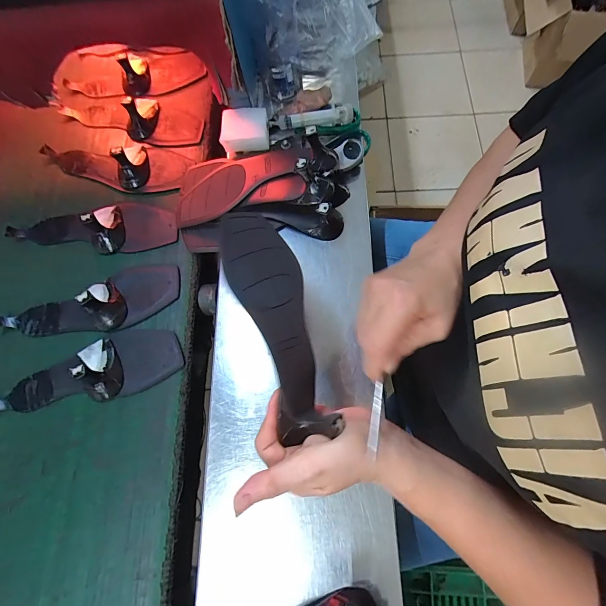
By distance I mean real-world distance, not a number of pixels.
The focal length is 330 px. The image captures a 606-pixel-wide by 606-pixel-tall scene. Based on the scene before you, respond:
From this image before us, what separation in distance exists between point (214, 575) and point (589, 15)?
223.6cm

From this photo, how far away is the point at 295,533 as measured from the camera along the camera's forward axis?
33.0cm

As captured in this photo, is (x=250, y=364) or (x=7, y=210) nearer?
(x=250, y=364)

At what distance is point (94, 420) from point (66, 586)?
161 mm

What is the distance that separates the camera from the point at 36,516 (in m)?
0.38

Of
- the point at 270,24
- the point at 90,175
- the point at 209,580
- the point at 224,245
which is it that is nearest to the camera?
the point at 224,245

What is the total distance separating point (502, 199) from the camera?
22.8 cm

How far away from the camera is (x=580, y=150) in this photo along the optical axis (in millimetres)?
191

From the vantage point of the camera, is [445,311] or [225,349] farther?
[225,349]

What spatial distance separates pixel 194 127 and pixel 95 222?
21.5 cm

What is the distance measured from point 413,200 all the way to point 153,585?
1415mm

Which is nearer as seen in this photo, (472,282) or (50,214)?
(472,282)

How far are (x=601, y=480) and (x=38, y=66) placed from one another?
66.9 centimetres

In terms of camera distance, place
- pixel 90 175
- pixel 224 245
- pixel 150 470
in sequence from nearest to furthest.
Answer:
1. pixel 224 245
2. pixel 150 470
3. pixel 90 175

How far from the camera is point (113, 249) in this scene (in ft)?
1.52

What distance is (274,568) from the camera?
32.2 cm

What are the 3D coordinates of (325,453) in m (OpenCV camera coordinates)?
(0.017, 0.108, 0.235)

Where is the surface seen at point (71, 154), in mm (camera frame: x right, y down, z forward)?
(-362, -234, 524)

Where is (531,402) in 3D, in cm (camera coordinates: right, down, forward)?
(13.1, 5.6, 18.1)

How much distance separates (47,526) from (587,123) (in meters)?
0.60

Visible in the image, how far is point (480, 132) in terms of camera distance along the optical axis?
1489mm

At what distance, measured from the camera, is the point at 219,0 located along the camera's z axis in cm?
33.8

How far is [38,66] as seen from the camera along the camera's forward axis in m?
0.42
